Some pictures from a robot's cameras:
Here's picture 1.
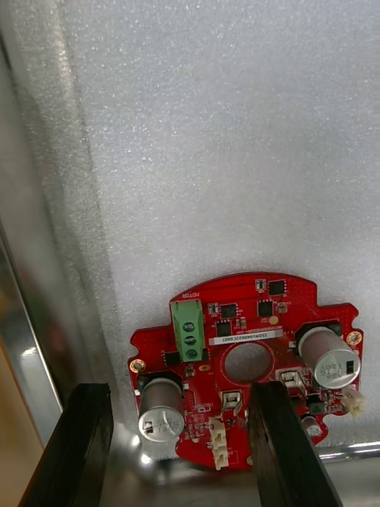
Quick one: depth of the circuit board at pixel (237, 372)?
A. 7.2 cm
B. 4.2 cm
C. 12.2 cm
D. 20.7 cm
C.
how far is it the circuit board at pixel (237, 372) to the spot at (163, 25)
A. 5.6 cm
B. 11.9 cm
B.
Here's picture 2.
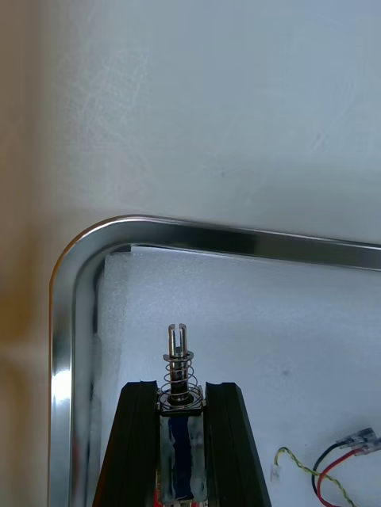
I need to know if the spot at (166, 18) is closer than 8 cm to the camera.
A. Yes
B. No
B.
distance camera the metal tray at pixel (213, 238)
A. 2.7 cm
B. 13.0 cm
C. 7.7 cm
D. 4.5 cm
B.
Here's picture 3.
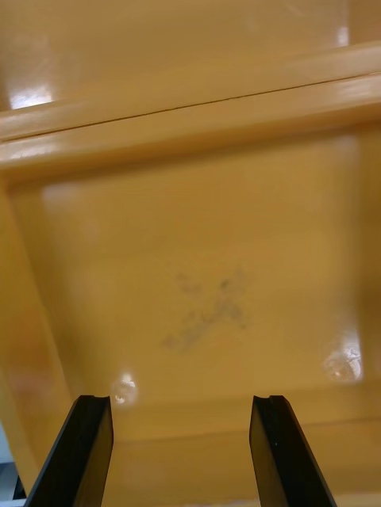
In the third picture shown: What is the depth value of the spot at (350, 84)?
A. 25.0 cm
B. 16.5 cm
B.
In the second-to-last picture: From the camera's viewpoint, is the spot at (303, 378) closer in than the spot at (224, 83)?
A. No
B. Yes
A.
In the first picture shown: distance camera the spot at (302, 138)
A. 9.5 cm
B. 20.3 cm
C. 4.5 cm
A.
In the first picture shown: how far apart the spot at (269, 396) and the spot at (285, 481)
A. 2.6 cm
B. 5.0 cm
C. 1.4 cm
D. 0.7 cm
A.
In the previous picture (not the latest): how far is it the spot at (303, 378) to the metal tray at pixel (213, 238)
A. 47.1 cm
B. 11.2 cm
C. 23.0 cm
B.
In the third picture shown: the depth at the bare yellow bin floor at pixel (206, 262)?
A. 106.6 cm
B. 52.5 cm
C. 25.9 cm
C.
